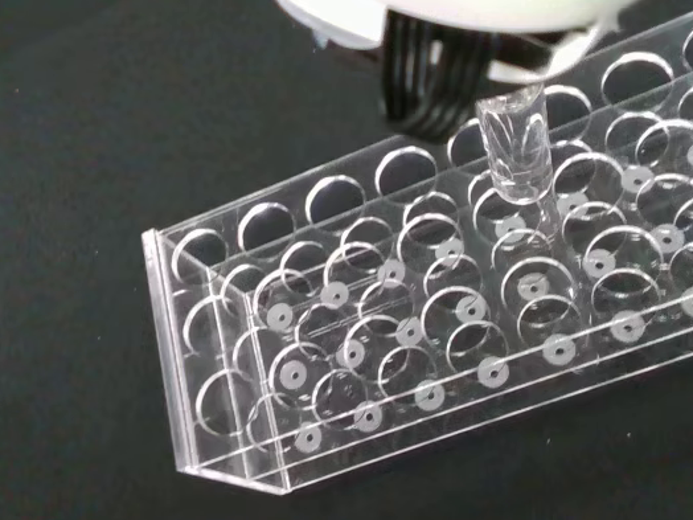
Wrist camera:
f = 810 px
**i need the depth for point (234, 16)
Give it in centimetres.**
38.3 centimetres

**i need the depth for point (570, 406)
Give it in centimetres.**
27.6 centimetres

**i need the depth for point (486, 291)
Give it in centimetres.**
29.5 centimetres

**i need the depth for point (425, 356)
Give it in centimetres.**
29.5 centimetres

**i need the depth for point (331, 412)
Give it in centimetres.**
29.9 centimetres

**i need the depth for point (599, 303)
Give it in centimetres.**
28.1 centimetres

